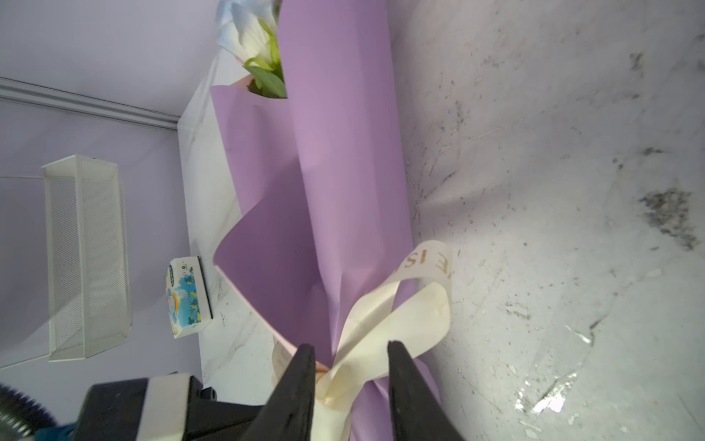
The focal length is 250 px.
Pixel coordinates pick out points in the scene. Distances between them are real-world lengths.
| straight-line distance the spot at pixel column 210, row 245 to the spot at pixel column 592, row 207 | 57.9 centimetres |
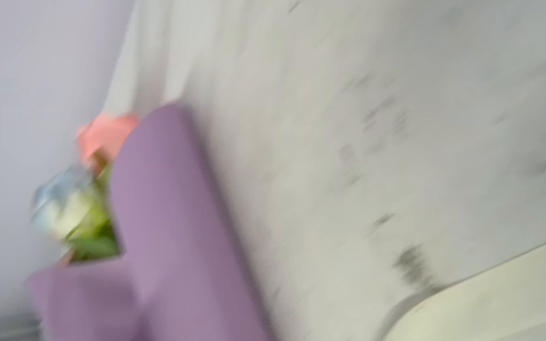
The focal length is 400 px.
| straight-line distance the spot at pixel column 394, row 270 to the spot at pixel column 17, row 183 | 55.0 centimetres |
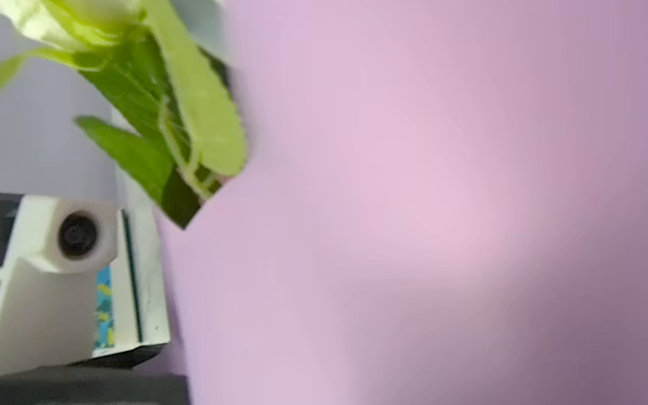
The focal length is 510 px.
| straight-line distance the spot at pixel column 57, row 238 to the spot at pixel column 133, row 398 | 8.6 centimetres |
